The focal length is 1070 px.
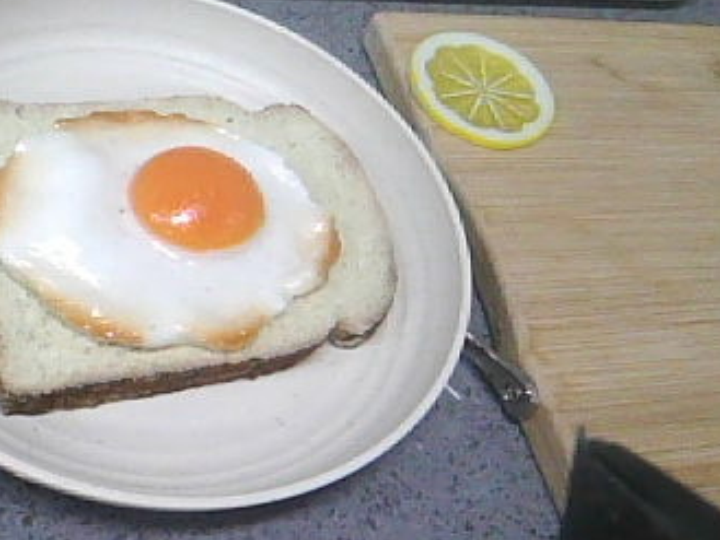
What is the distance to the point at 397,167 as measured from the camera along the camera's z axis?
14.53 inches

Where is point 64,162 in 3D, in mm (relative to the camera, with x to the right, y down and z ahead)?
(-87, -32, 310)

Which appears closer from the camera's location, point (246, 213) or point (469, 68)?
point (246, 213)

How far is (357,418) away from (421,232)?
0.245ft

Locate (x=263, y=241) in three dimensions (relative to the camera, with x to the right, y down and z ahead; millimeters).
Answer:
(-29, -9, 324)

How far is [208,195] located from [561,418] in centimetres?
12.7

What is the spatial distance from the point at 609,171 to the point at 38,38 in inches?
8.60

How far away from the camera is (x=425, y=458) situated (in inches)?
12.88

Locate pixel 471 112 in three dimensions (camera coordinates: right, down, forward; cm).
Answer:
(4.2, -5.9, 41.2)

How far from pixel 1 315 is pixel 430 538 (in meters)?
0.136

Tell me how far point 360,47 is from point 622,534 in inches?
14.30

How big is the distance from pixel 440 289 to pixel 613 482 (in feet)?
0.810

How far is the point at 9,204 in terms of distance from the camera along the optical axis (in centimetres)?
29.6

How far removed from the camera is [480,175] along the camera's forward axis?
39.7cm

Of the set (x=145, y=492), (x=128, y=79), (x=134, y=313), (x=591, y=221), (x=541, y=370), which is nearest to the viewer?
(x=145, y=492)

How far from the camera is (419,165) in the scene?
0.366m

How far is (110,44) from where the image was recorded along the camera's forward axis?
373mm

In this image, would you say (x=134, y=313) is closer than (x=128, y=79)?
Yes

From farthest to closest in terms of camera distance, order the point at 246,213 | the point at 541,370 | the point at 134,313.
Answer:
the point at 541,370, the point at 246,213, the point at 134,313

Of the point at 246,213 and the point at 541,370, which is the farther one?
the point at 541,370

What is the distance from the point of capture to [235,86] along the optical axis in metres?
0.385

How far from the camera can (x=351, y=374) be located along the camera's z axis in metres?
0.329

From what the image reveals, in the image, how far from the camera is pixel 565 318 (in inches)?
14.45
